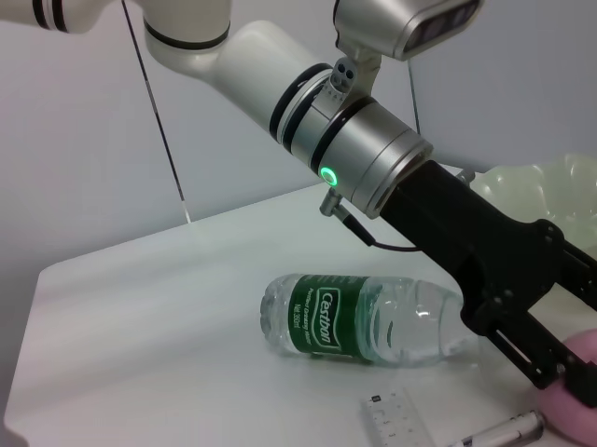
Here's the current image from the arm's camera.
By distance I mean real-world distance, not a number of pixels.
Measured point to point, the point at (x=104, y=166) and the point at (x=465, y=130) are 517 millimetres apart.
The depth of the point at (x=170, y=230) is 833 millimetres.
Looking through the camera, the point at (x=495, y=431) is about 307 millimetres away.
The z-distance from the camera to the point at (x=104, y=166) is 806 millimetres.
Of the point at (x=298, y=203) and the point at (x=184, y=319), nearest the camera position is the point at (x=184, y=319).
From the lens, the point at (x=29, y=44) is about 727 millimetres away.
